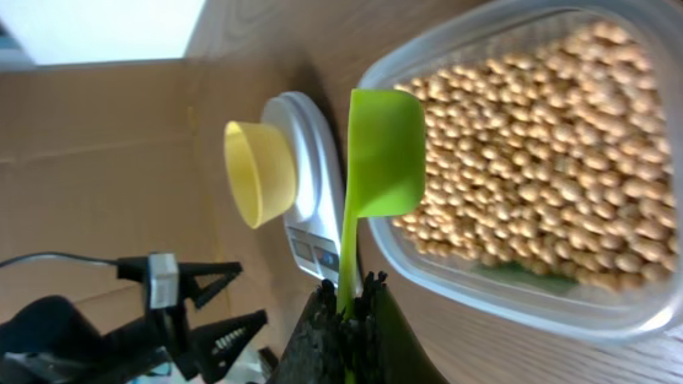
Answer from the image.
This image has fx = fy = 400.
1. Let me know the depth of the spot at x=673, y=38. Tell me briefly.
From the lens, the spot at x=673, y=38 is about 9.4cm away.
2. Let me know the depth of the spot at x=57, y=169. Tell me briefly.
From the lens, the spot at x=57, y=169 is about 100.1cm away.
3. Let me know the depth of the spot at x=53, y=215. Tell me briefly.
From the lens, the spot at x=53, y=215 is about 100.3cm away.
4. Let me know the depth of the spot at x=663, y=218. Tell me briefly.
From the lens, the spot at x=663, y=218 is about 12.3cm away.
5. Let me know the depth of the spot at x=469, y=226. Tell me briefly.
From the lens, the spot at x=469, y=226 is about 19.0cm away.
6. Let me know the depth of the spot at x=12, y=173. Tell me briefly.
From the lens, the spot at x=12, y=173 is about 96.2cm away.
